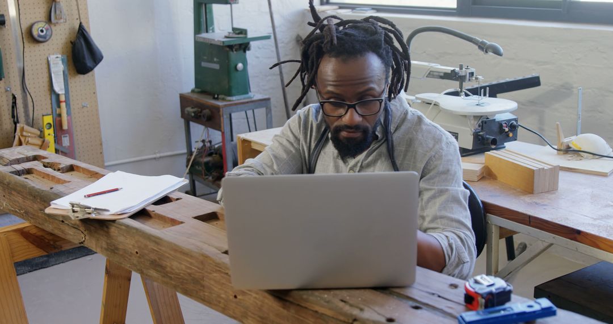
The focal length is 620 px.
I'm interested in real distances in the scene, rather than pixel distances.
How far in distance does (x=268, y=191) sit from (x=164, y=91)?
122 inches

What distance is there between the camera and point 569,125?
9.43 ft

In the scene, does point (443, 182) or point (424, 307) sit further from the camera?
point (443, 182)

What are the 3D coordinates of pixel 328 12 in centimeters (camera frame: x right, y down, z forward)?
(15, -100, 415)

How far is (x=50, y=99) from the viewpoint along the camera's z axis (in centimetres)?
331

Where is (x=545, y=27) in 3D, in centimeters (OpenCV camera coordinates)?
(112, -63, 290)

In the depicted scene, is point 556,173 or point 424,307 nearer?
point 424,307

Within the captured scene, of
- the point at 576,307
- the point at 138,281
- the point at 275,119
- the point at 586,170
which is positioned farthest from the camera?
the point at 275,119

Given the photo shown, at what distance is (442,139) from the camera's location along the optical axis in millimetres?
1506

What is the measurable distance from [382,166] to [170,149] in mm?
2727

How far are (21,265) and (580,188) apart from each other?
8.55ft

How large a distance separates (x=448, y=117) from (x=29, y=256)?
5.05 ft

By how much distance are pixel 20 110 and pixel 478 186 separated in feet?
7.90

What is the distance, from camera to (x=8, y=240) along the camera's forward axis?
1930 millimetres

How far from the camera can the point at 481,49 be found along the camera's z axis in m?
2.25

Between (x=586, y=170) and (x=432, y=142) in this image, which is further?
(x=586, y=170)

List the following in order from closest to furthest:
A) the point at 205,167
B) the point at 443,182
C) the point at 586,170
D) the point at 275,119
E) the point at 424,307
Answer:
the point at 424,307, the point at 443,182, the point at 586,170, the point at 205,167, the point at 275,119

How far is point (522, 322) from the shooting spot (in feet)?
3.20

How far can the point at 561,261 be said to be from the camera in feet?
9.65

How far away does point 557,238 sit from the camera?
168 centimetres

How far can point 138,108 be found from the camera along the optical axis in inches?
153

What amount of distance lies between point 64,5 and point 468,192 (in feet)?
8.57

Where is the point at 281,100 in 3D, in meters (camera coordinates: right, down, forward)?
(-0.18, -0.44, 4.43)
